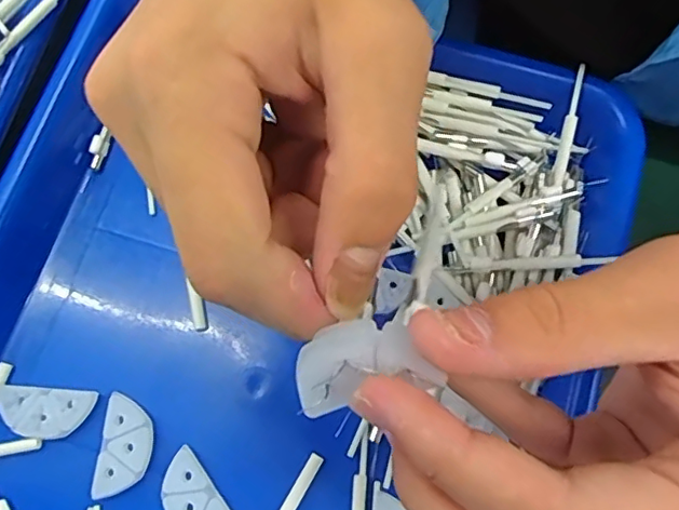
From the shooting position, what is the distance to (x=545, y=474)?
4.78 inches

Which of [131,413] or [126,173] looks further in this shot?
[126,173]

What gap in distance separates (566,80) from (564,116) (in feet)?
0.050

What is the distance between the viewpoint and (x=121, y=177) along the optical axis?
273 mm

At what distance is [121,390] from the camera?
0.245m

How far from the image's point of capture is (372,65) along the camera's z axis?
0.134 meters

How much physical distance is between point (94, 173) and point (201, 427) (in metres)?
0.124

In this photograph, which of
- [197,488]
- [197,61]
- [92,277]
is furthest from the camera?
[92,277]

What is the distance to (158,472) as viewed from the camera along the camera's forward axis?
0.236 m

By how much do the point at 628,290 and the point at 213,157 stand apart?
0.300ft

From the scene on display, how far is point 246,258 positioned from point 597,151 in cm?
19.5

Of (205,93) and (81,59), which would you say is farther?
(81,59)

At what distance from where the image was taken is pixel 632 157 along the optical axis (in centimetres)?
25.1

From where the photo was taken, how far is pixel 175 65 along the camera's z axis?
12.4 centimetres

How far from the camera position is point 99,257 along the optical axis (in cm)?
26.4

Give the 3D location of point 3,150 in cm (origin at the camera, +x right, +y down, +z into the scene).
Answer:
(-14.0, -4.4, 24.9)

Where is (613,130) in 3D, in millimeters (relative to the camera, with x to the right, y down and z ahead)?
(115, -52, 258)

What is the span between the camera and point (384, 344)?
133 millimetres

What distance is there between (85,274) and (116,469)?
84mm

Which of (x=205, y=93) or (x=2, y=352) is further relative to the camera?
(x=2, y=352)

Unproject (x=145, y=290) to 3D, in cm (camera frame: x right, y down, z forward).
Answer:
(-8.5, 1.5, 26.1)

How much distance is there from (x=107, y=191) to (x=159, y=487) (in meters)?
0.130

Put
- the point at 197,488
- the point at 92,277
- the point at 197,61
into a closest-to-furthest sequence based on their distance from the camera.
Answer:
the point at 197,61 → the point at 197,488 → the point at 92,277
